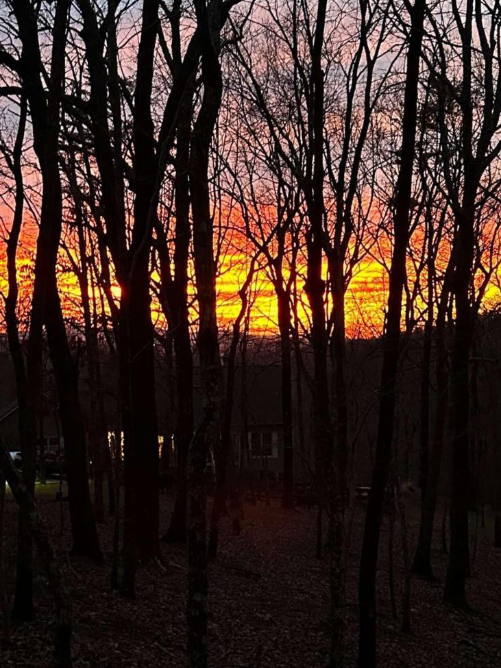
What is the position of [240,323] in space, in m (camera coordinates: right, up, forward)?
(-0.27, 0.25, 21.65)

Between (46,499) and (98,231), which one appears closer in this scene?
(98,231)

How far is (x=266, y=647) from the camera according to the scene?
475 inches

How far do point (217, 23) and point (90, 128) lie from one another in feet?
26.4

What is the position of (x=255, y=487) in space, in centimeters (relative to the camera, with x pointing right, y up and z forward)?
(22, -705, 3695)

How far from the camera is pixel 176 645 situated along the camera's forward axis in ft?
37.0

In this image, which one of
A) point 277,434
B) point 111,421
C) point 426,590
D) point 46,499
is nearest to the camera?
point 426,590

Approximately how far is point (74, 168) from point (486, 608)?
12842mm

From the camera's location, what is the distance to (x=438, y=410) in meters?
20.1

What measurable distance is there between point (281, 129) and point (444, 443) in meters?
8.85

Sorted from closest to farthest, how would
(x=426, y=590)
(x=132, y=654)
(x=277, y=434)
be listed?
(x=132, y=654), (x=426, y=590), (x=277, y=434)

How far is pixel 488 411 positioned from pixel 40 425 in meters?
16.8

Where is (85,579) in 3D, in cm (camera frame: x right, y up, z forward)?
(-283, -420, 1370)

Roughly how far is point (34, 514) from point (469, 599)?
15866mm

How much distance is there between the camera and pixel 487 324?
2928 centimetres

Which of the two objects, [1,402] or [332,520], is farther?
[1,402]

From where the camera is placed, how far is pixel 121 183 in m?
13.1

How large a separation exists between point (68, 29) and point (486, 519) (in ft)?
113

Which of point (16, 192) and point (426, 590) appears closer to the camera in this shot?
point (16, 192)

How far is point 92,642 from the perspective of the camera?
1055 cm

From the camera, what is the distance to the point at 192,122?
7353 mm

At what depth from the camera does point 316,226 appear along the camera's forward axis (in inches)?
292

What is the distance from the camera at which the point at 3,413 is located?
46262mm
